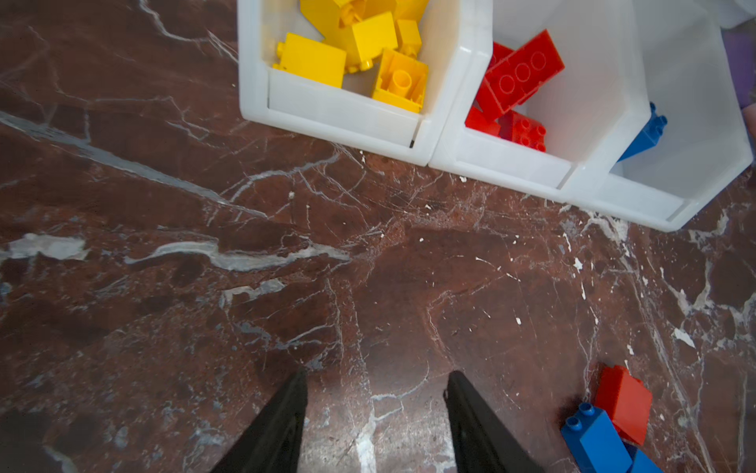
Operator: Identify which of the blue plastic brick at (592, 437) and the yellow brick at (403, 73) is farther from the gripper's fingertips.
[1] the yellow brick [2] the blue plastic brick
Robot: 2
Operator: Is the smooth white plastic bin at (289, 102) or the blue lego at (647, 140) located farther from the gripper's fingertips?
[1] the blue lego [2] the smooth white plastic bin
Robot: 1
